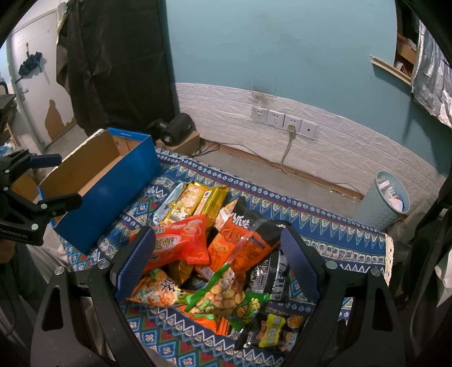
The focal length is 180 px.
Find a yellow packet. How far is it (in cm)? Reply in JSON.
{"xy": [211, 203], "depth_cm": 33.3}
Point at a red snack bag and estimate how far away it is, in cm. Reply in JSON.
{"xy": [181, 240], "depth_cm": 23.2}
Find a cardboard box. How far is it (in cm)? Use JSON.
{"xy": [90, 168], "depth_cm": 44.2}
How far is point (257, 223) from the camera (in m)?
0.24
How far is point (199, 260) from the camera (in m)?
0.22
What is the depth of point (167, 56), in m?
0.82
